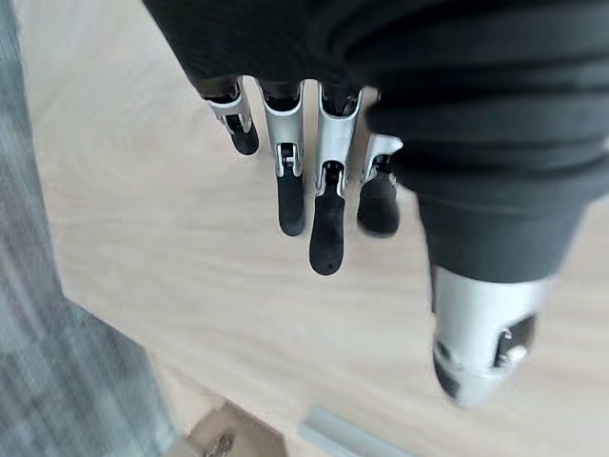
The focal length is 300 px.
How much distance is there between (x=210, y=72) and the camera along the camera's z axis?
0.085 m

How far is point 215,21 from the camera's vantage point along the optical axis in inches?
2.62

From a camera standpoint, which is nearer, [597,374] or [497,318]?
[497,318]

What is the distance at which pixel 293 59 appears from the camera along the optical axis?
0.073 metres

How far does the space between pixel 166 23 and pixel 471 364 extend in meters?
0.113

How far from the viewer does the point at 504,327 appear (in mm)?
72

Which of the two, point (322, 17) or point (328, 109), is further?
point (328, 109)

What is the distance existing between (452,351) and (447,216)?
0.134 feet

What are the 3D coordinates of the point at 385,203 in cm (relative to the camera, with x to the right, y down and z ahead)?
(3.7, -2.0, 14.5)

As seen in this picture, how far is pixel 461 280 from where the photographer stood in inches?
2.73

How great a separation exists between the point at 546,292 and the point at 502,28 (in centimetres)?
13.8

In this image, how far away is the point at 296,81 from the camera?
0.082m

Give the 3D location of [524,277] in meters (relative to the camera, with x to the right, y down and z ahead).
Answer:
(0.046, 0.007, 0.063)

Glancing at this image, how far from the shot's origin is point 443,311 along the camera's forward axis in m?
0.078

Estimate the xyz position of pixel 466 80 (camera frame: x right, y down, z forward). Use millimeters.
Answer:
(26, -27, 50)

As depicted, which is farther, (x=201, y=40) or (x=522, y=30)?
(x=201, y=40)

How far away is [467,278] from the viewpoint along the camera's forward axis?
0.225 ft

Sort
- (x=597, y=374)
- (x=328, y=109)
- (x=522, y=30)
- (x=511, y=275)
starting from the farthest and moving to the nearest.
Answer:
(x=597, y=374), (x=328, y=109), (x=511, y=275), (x=522, y=30)

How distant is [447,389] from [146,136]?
0.323 meters

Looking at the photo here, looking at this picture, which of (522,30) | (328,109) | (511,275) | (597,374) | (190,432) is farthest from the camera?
(190,432)

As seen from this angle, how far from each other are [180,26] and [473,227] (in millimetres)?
79

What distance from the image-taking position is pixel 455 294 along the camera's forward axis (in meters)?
0.073

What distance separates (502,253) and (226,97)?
122 mm
